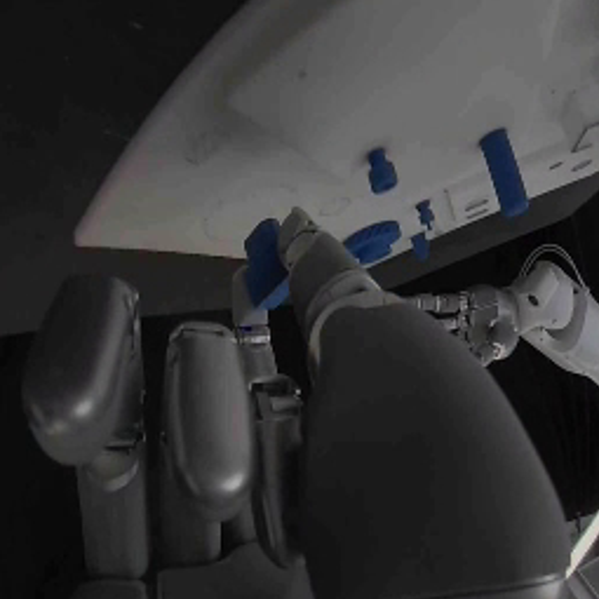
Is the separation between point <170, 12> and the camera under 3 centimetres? no
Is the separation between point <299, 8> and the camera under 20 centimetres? yes
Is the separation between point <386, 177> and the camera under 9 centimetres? no
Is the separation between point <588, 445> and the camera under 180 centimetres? yes
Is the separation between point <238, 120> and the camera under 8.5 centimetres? no
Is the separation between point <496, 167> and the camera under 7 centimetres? no
